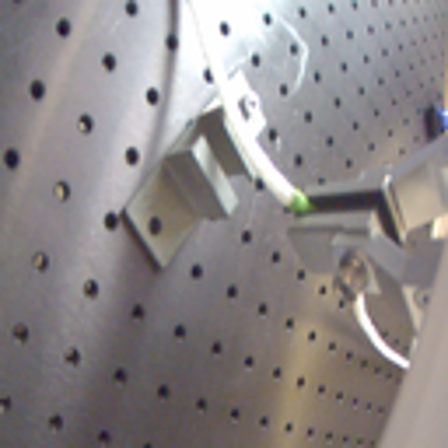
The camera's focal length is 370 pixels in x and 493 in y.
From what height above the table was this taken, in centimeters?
About 16 centimeters
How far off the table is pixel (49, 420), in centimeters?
About 0 centimeters
